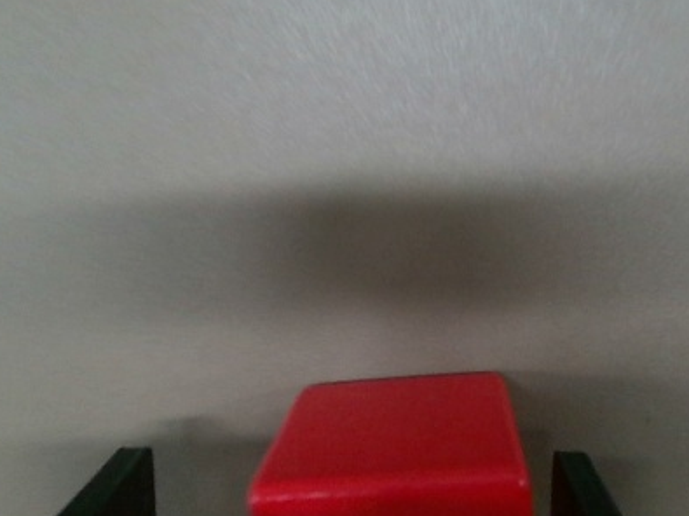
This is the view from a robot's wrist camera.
Operator: which of the spot at pixel column 642, row 305 and the red block @ column 402, row 494 does the camera see from farther away
Robot: spot at pixel column 642, row 305
Operator: What is the direct line distance between the spot at pixel column 114, row 441 and the spot at pixel column 232, row 372? In centimetres, please. A rough figure will do. Just the number.
Robot: 4
Operator: Depth-wise, which is further back, the spot at pixel column 452, row 112 or the spot at pixel column 114, row 441?
Robot: spot at pixel column 114, row 441
Operator: i need the depth for the spot at pixel column 283, row 293
In centimetres, please. A rough figure will do. Just the number.
Robot: 16
Operator: Camera-to-spot at pixel column 433, row 358 range? In centimetres, please. A rough figure will do. Just the number.
Robot: 16
Operator: The spot at pixel column 135, row 253 is less than 7 centimeters from camera, true? Return a boolean.
Robot: False
Operator: Depth of the spot at pixel column 232, row 372 from the viewer? In centimetres, please. A rough figure will do. Just the number.
Robot: 17
